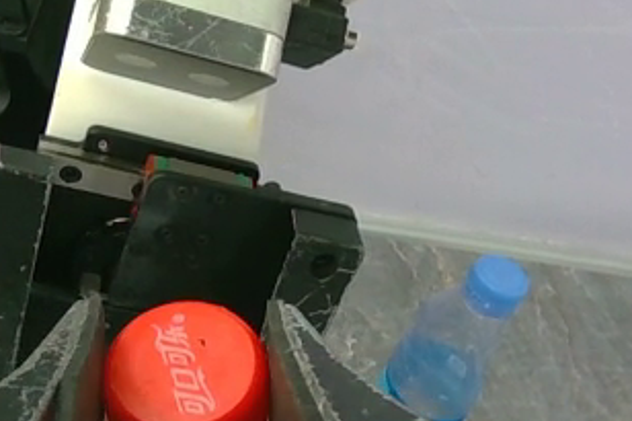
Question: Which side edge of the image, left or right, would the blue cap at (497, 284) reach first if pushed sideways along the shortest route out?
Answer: right

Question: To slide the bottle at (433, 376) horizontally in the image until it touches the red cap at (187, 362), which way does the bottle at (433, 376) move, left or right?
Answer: left

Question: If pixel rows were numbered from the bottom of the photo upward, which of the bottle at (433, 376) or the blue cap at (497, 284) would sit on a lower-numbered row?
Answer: the bottle

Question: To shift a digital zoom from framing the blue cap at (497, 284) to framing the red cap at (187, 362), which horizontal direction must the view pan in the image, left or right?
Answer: left

